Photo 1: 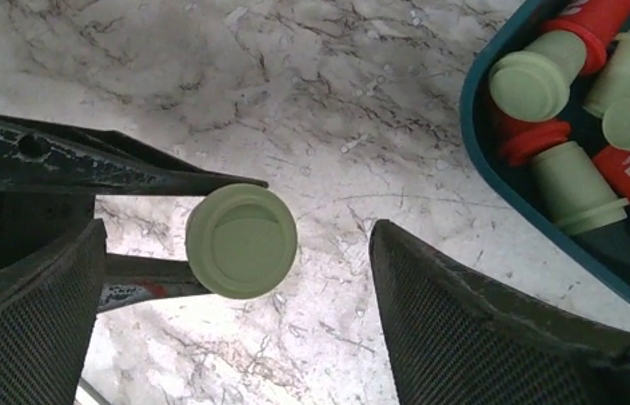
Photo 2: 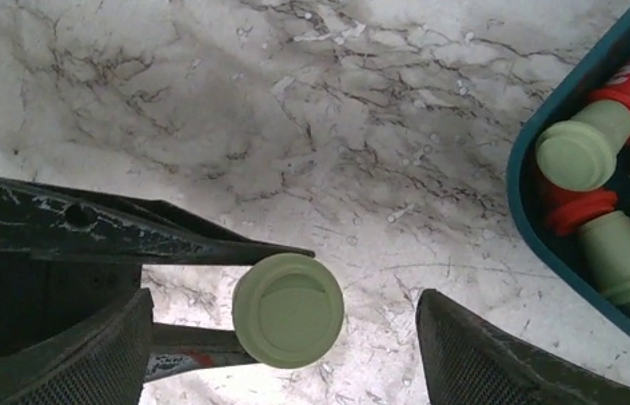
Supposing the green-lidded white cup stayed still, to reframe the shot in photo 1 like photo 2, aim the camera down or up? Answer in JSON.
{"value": "up"}
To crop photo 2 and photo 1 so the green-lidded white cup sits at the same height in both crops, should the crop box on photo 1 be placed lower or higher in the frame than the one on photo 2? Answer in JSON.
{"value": "higher"}
